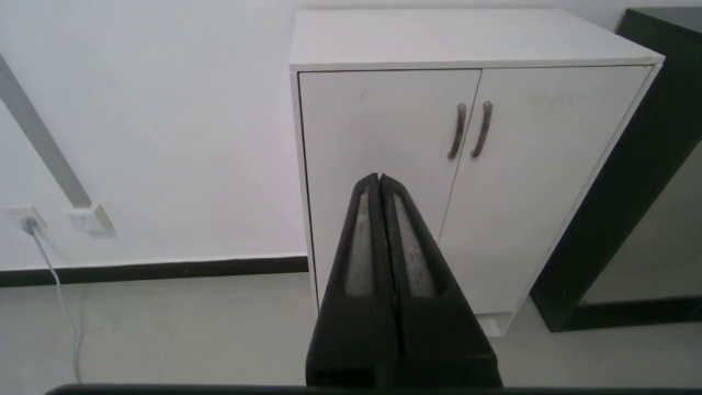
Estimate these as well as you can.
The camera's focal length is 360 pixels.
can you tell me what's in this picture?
a black gripper points toward a closed white cabinet against a white wall, with a cable plugged into an outlet on the left and a dark-framed piece of furniture on the right.
What is the direct line distance between the closed white two-door wooden cabinet at pixel (373, 121) and pixel (341, 87), in metres? No need to be exact.
I get 0.06 metres.
For this image, determine the depth of the closed white two-door wooden cabinet at pixel (373, 121). Report lengths in metres. No need to be exact.
The closed white two-door wooden cabinet at pixel (373, 121) sits about 0.45 metres away.
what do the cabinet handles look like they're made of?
they look like they're made of metal.
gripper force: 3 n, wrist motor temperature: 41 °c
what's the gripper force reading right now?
the gripper force is 3 n.
From the camera, how far is pixel (341, 87), in metres? No need to be exact.
It's about 0.42 metres away.
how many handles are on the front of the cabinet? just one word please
two
